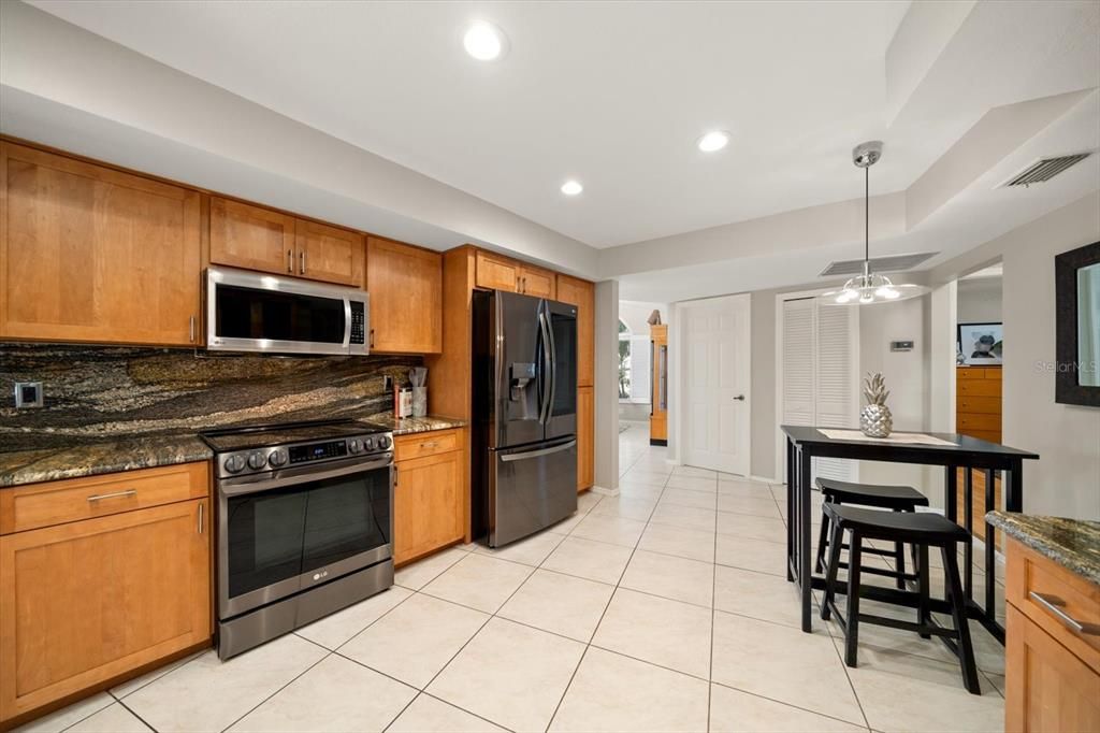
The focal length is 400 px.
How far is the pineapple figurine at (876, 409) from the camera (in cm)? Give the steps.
Edges: (876, 372), (876, 438)
True span: about 37.5 cm
Span in the image = 438 - 372 = 66 px
Distance = focal length * true span / span in the image = 400 * 37.5 / 66 = 227.3 cm
